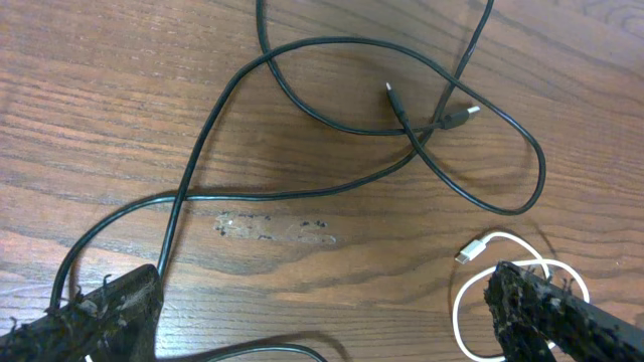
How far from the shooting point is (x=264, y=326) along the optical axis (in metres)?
0.210

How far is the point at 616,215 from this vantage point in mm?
297

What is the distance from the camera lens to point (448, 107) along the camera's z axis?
0.266m

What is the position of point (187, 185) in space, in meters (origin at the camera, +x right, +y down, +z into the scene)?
(-0.083, 0.004, 0.206)

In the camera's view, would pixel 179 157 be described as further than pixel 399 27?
No

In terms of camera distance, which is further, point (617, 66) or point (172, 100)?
point (617, 66)

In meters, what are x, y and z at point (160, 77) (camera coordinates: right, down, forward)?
(-0.104, -0.067, 0.213)

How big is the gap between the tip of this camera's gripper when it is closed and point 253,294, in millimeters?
129

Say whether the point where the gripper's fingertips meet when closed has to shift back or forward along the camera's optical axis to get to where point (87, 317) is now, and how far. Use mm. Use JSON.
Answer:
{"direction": "back", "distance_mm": 28}

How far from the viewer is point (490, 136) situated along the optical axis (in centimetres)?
27.2

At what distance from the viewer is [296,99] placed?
23.1 centimetres

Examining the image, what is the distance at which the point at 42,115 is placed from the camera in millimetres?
194

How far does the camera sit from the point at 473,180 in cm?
26.3

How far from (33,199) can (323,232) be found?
0.175 meters

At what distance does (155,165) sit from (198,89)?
57 millimetres

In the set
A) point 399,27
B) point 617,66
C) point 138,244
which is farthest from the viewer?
point 617,66

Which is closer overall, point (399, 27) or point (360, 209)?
point (360, 209)

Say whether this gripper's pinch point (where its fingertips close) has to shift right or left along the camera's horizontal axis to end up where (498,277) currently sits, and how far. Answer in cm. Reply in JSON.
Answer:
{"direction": "right", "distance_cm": 5.0}

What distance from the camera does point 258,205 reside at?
0.717 feet

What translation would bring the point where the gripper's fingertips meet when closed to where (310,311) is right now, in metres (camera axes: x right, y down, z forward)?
(-0.006, 0.053, 0.123)

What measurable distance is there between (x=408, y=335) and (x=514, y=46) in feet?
0.866

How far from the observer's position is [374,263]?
0.766 ft

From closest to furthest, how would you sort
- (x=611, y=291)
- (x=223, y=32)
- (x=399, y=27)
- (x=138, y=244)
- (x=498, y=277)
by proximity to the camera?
(x=498, y=277) → (x=138, y=244) → (x=223, y=32) → (x=399, y=27) → (x=611, y=291)

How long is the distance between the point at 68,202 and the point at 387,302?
0.215m

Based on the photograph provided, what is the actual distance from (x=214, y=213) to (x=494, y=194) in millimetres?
219

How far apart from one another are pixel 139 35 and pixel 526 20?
32.6 centimetres

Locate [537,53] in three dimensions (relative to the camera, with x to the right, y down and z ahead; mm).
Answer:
(201, -116, 297)
